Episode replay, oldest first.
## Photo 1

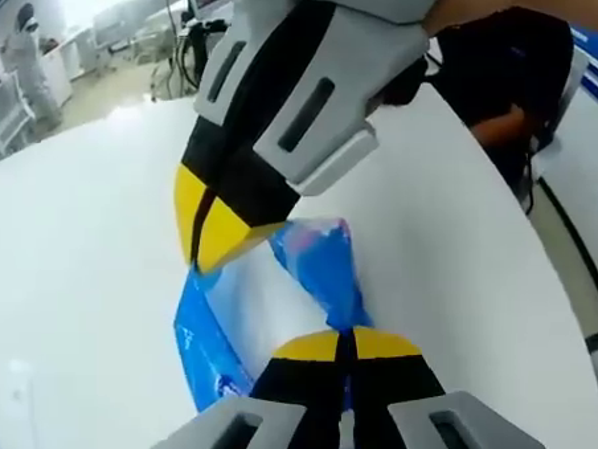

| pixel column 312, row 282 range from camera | 128mm |
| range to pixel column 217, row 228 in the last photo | 107mm |
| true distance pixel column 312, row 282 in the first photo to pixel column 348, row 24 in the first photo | 107mm |
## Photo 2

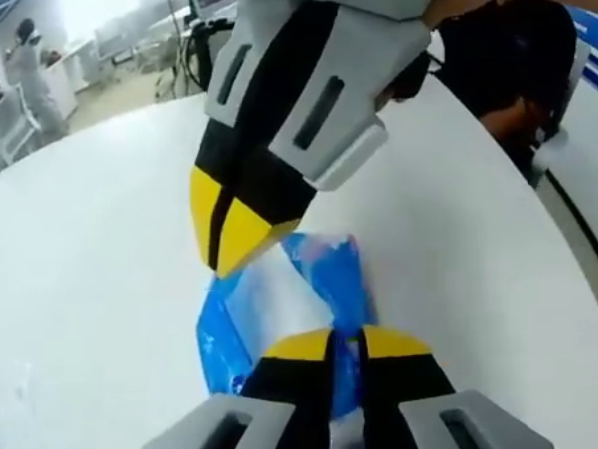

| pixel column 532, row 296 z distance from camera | 163mm |
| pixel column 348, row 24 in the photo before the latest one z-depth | 70mm |
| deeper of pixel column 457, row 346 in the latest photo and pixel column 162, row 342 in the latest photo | Pixel column 162, row 342 in the latest photo |
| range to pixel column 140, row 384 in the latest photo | 161mm |
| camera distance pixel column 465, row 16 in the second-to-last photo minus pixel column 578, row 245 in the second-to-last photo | -861mm |
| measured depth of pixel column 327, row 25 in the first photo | 83mm |
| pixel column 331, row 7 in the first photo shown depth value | 78mm |
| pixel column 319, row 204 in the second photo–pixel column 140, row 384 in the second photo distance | 216mm |
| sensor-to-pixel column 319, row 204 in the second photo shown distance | 246mm |
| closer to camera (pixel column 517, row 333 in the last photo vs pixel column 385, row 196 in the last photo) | Pixel column 517, row 333 in the last photo |
